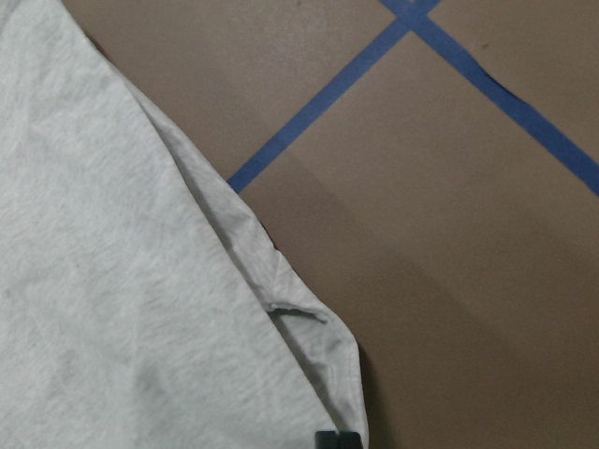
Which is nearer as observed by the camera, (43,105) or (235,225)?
(235,225)

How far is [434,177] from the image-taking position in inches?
8.11

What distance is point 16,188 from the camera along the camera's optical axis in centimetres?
26.4

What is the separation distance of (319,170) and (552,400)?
14.6 cm

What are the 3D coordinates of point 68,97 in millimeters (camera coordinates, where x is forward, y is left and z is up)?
(255, 137, 74)

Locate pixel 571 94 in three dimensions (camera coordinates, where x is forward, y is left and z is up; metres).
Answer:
(0.195, -0.122, 0.058)

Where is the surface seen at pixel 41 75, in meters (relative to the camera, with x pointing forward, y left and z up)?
(0.257, 0.155, 0.088)

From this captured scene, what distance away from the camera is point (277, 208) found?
225 millimetres

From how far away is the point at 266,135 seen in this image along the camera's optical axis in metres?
0.23

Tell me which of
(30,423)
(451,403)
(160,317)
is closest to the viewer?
(451,403)

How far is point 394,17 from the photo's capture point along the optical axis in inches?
8.73

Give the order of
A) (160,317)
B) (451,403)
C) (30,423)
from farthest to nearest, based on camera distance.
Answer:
(30,423)
(160,317)
(451,403)

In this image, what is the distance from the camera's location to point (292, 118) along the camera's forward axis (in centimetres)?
22.9

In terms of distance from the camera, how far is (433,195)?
0.673ft

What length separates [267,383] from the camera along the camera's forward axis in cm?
19.6

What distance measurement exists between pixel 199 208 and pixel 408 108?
4.55 inches

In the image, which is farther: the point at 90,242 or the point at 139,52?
the point at 139,52

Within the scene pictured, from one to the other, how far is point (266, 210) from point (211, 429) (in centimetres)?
11.0

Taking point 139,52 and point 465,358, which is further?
point 139,52

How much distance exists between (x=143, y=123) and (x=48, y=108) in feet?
0.23

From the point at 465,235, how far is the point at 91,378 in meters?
0.20

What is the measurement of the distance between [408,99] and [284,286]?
11.0 centimetres

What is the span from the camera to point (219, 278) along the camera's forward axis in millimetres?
211
